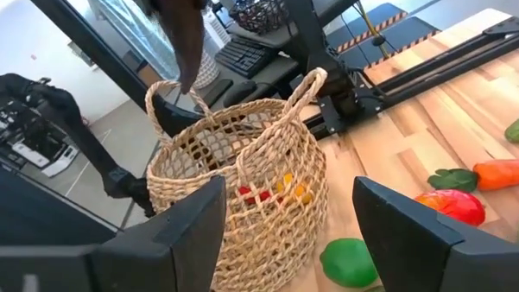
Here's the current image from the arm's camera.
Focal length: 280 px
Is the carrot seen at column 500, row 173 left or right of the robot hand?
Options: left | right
right
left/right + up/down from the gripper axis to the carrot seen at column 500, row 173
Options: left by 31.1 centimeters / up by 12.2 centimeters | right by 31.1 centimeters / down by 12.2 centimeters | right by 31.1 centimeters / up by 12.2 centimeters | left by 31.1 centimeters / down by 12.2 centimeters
right by 31.1 centimeters / down by 12.2 centimeters
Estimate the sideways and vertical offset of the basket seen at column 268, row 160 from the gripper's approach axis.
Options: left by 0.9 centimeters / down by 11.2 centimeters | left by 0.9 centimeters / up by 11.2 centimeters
left by 0.9 centimeters / down by 11.2 centimeters
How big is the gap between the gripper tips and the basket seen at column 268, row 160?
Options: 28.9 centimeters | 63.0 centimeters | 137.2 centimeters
28.9 centimeters
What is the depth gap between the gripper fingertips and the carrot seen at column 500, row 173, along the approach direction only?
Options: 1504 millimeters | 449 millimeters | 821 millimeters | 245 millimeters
245 millimeters
